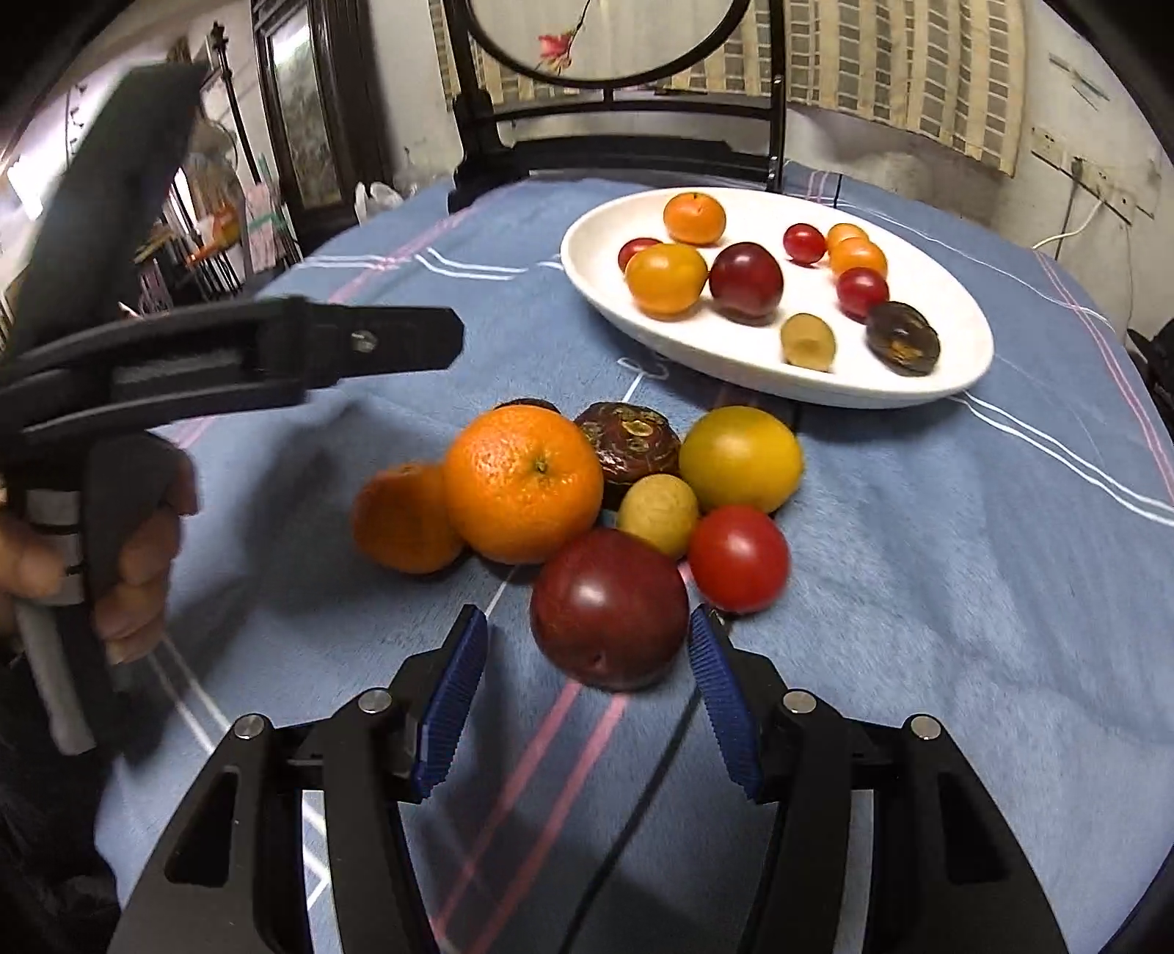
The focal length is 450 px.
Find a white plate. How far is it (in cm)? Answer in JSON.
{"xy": [719, 359], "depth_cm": 15.5}
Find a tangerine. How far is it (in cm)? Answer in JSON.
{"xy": [523, 475], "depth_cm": 11.3}
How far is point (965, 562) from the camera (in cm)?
12.6
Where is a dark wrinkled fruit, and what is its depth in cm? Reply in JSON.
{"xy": [899, 332], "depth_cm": 16.9}
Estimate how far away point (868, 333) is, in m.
0.187
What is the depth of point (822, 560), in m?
0.137
